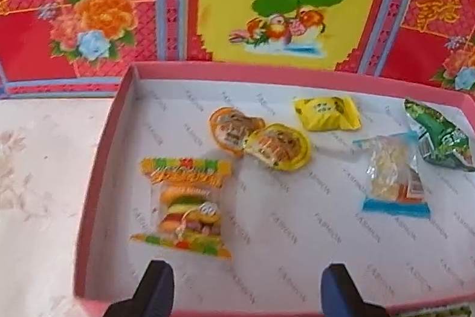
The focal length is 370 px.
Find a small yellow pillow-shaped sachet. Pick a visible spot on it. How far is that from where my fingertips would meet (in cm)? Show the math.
Where the fingertips would meet: at (244, 271), depth ≈ 13.1 cm
Small yellow pillow-shaped sachet: at (325, 114), depth ≈ 25.4 cm
Ahead = object depth − fingertip depth = 25.4 − 13.1 = 12.3 cm
Right of the fingertips ≈ 5.7 cm
Down from the fingertips ≈ -7.8 cm
Straight-line distance = √(ahead² + right² + down²) = √(12.3² + 5.7² + (-7.8)²) = 15.6 cm
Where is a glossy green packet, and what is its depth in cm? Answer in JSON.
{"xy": [442, 138], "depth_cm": 24.1}
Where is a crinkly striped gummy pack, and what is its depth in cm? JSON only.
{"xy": [188, 207], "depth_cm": 18.6}
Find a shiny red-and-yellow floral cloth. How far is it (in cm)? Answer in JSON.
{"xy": [290, 5], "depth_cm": 22.1}
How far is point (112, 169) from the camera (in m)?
0.208
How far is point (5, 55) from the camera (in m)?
0.227
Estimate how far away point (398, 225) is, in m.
0.220
